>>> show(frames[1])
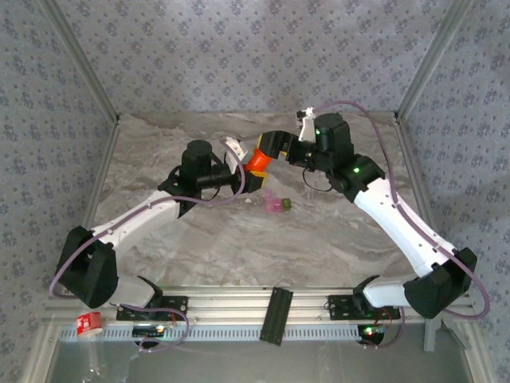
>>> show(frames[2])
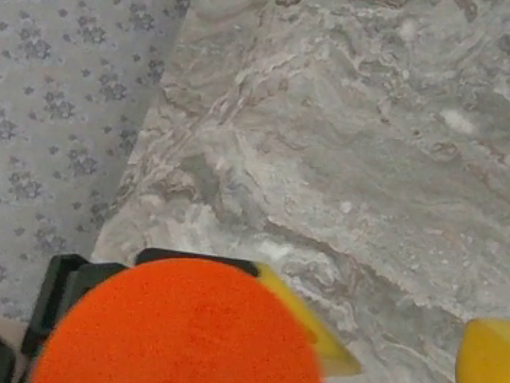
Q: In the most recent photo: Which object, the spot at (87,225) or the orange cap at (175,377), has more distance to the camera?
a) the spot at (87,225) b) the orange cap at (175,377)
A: a
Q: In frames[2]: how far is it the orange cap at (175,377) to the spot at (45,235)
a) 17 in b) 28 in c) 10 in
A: b
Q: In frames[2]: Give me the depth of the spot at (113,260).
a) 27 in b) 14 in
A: a
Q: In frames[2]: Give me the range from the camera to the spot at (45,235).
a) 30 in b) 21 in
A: a
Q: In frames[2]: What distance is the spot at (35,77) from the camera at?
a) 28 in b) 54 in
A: a
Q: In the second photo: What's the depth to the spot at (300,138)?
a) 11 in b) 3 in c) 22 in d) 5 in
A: c
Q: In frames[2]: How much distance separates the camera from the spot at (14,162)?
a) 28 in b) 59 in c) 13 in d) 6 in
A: a
